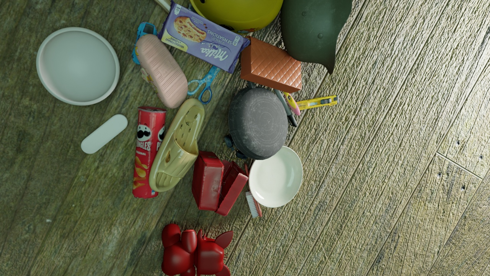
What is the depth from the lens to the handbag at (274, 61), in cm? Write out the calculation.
Opposite edges: (241, 56), (301, 74)
Actual size parallel to the image plane ≈ 16.7 cm
Size in pixels = sqrt((301 - 241)^2 + (74 - 56)^2) = 63 px
Focal length ≈ 350 px
Depth = focal length * actual size / size in pixels = 350 * 16.7 / 63 = 92.8 cm
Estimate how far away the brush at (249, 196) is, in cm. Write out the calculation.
Opposite edges: (244, 164), (260, 217)
Actual size parallel to the image plane ≈ 16.2 cm
Size in pixels = sqrt((260 - 244)^2 + (217 - 164)^2) = 55 px
Depth = focal length * actual size / size in pixels = 350 * 16.2 / 55 = 103.1 cm
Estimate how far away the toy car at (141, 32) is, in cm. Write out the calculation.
Opposite edges: (153, 24), (132, 60)
Actual size parallel to the image plane ≈ 10.3 cm
Size in pixels = sqrt((153 - 132)^2 + (60 - 24)^2) = 42 px
Depth = focal length * actual size / size in pixels = 350 * 10.3 / 42 = 85.8 cm
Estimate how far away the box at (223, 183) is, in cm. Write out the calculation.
Opposite edges: (225, 160), (202, 209)
Actual size parallel to the image plane ≈ 14.4 cm
Size in pixels = sqrt((225 - 202)^2 + (209 - 160)^2) = 54 px
Depth = focal length * actual size / size in pixels = 350 * 14.4 / 54 = 93.3 cm
